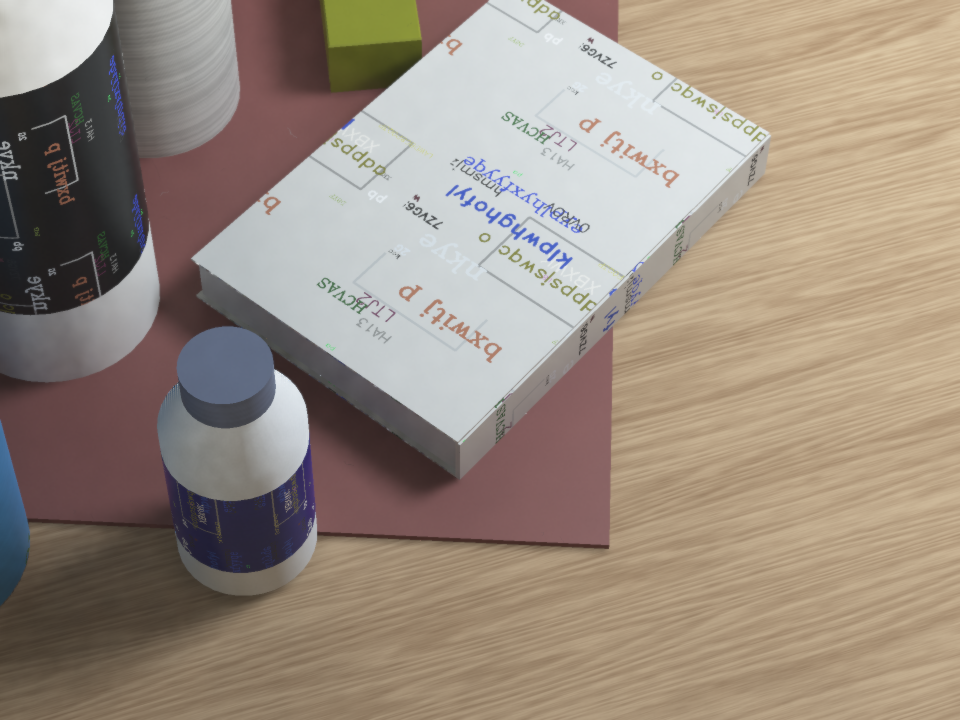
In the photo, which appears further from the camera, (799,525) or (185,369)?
(799,525)

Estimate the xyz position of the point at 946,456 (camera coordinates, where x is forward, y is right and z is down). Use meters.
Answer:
(0.829, 0.166, 0.034)

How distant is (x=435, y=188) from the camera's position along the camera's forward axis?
2.846ft

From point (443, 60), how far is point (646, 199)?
0.339ft

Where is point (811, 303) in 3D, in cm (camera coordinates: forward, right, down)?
(86.9, 12.4, -2.1)

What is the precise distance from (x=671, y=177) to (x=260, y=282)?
159 mm

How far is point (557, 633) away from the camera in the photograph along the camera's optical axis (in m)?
0.785

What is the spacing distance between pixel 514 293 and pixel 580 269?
0.027 metres

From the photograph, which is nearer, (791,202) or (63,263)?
(63,263)

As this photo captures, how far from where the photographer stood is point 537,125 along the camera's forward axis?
34.91 inches

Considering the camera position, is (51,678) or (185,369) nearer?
(185,369)

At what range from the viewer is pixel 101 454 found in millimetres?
823

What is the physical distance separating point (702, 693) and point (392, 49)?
0.954ft

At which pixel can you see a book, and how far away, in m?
(481, 225), 0.857 m

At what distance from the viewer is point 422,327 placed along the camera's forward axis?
82.9 cm

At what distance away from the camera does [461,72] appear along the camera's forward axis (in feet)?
2.961

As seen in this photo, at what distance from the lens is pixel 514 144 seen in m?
0.881

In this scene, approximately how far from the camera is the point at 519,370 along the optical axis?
81.8 centimetres
